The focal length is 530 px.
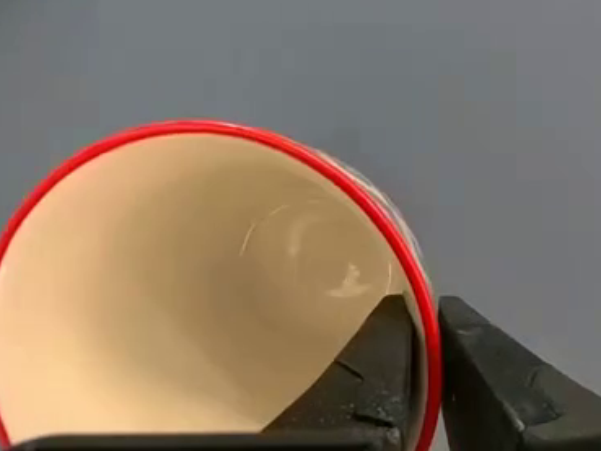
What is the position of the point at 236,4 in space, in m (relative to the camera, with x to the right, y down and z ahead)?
(-0.022, -0.081, 0.203)

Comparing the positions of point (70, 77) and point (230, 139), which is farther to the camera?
point (70, 77)

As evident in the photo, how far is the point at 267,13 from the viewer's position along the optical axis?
0.657ft

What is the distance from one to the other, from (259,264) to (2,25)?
6.31 inches

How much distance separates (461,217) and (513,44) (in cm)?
6.3

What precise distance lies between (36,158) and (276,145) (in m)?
0.17

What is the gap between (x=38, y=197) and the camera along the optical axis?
10.0 centimetres

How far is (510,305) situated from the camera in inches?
7.35

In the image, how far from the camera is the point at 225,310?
13.9 cm

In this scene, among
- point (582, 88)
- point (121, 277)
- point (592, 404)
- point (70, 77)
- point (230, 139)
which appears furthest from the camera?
point (70, 77)

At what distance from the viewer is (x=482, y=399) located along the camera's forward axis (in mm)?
68

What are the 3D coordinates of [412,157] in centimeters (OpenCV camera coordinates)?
(4.1, -2.5, 19.1)

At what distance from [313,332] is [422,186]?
0.08 metres

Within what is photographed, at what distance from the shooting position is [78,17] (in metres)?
0.22

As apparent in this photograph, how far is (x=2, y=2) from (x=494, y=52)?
18.9 centimetres

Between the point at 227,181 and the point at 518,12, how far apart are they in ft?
0.41

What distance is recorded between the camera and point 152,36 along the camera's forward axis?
21.3 cm

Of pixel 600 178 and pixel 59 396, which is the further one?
pixel 600 178

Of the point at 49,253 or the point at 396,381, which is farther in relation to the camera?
the point at 49,253

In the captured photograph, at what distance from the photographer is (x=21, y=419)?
0.340 ft

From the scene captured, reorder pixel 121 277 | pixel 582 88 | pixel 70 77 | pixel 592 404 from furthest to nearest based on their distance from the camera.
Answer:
pixel 70 77
pixel 582 88
pixel 121 277
pixel 592 404

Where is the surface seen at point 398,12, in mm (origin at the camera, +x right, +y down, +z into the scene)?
(35, -76, 188)

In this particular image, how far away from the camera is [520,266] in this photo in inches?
7.27
